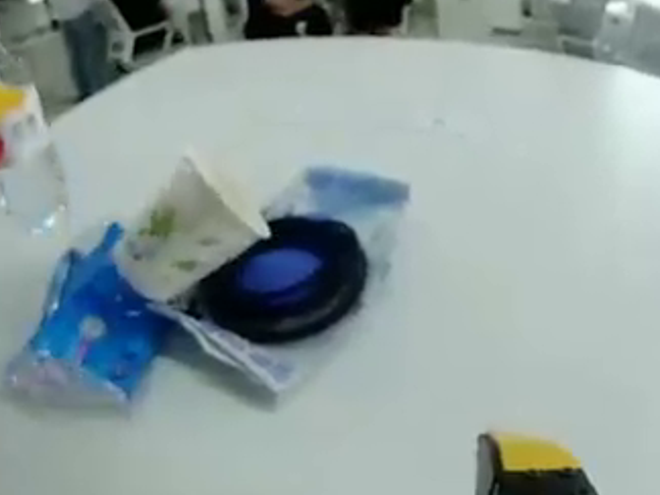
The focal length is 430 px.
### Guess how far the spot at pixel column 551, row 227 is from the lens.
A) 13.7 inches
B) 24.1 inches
A) 13.7 inches

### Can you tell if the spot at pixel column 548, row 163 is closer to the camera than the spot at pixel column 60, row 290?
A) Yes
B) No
B) No

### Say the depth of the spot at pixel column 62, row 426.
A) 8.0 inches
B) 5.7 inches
A) 8.0 inches

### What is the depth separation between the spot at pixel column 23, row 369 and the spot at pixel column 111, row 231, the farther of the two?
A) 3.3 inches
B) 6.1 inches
A) 3.3 inches

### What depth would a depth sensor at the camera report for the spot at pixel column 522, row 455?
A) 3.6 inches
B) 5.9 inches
A) 3.6 inches

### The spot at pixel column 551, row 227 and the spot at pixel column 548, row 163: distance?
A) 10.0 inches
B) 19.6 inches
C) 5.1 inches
C) 5.1 inches

